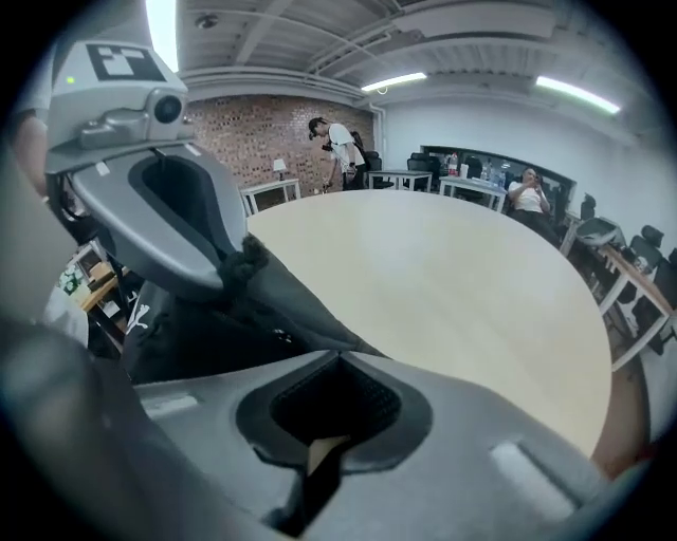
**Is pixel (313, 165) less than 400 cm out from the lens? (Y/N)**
Y.

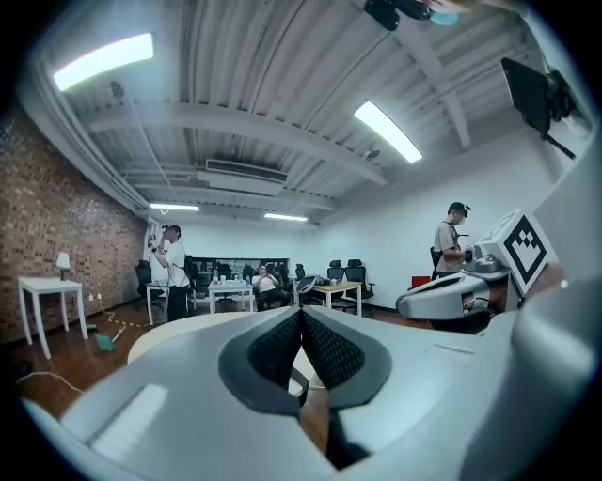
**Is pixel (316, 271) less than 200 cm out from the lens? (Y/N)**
N.

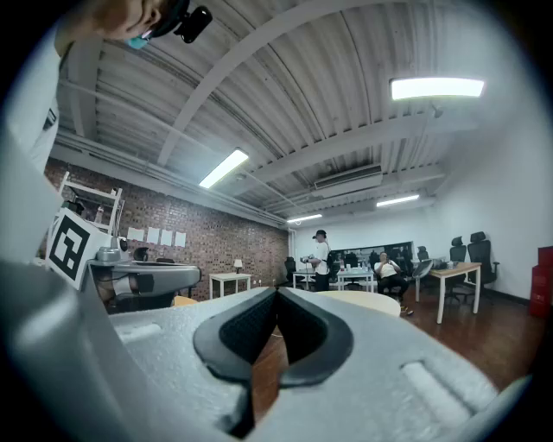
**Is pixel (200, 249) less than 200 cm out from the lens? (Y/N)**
N.

